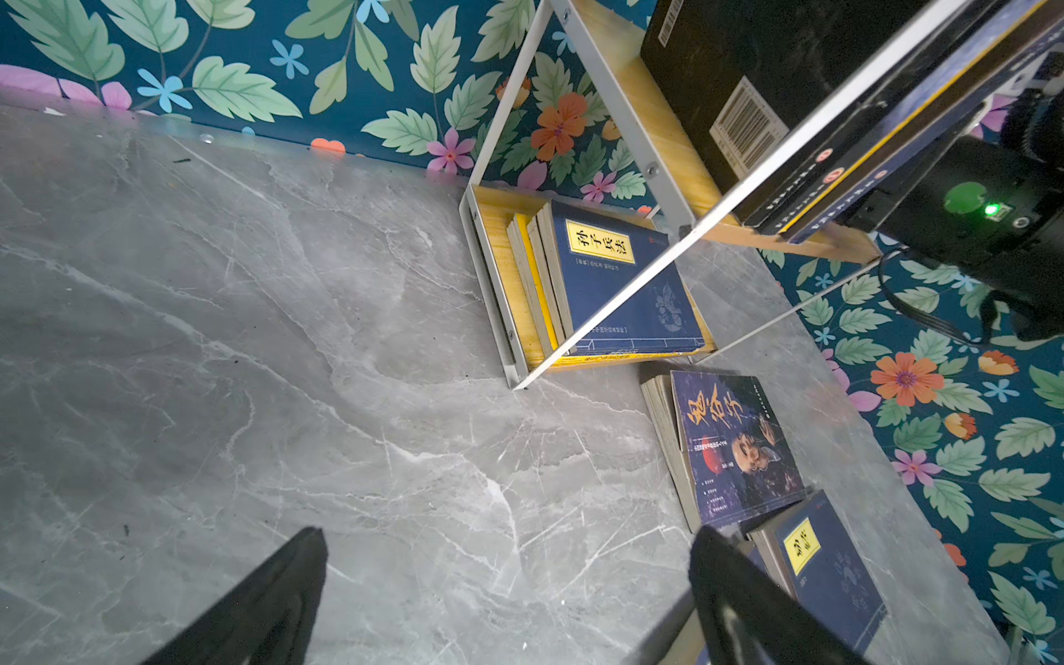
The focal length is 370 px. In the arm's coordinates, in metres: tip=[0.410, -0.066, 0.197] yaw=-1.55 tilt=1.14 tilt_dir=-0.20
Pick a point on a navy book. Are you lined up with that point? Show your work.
Navy book: pixel (607, 247)
Where the gripper would land if lowered straight down: (377, 597)
Gap right in the image ≈ 0.149 m
Gap up in the image ≈ 0.263 m
Image right, in the arm's axes = (cos(yaw), sin(yaw)) = (cos(-1.55), sin(-1.55)) = (0.021, -1.000)
Image up, in the arm's axes = (-sin(yaw), cos(yaw)) = (1.000, 0.021)
Move = gap right · image right + gap up · image up = 0.149 · (0.021, -1.000) + 0.263 · (1.000, 0.021) = (0.266, -0.143) m
Target = tip + move = (0.410, -0.066) + (0.266, -0.143) = (0.676, -0.209) m
Distance to move = √(0.266² + (-0.143)²) = 0.302 m
Lined up (within 0.02 m)? 0.302 ≥ 0.02, so no
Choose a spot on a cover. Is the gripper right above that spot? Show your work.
Cover: pixel (748, 481)
Where the gripper would land if lowered straight down: (377, 597)
Gap right in the image ≈ 0.385 m
Gap up in the image ≈ 0.107 m
Image right, in the arm's axes = (cos(yaw), sin(yaw)) = (cos(-1.55), sin(-1.55)) = (0.021, -1.000)
Image up, in the arm's axes = (-sin(yaw), cos(yaw)) = (1.000, 0.021)
Move = gap right · image right + gap up · image up = 0.385 · (0.021, -1.000) + 0.107 · (1.000, 0.021) = (0.115, -0.383) m
Target = tip + move = (0.410, -0.066) + (0.115, -0.383) = (0.525, -0.449) m
Distance to move = √(0.115² + (-0.383)²) = 0.400 m
Lined up (within 0.02 m)? 0.400 ≥ 0.02, so no
